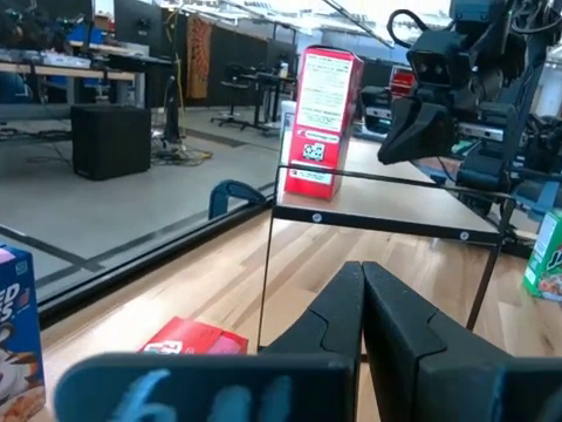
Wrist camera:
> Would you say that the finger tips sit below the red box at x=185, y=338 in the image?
No.
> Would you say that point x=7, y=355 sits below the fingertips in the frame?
Yes.
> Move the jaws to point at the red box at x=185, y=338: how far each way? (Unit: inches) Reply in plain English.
3.1 inches left and 2.4 inches down in the end effector's frame.
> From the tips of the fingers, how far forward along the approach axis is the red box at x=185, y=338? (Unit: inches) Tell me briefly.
The red box at x=185, y=338: 2.0 inches.
